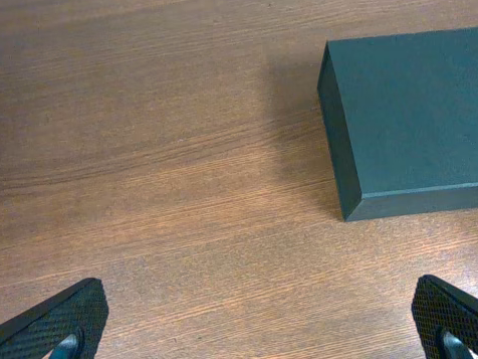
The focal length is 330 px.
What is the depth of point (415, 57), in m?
0.340
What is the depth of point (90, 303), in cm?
8.8
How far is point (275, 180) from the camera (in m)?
0.383
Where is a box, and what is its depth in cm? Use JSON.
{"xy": [447, 139], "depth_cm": 30.4}
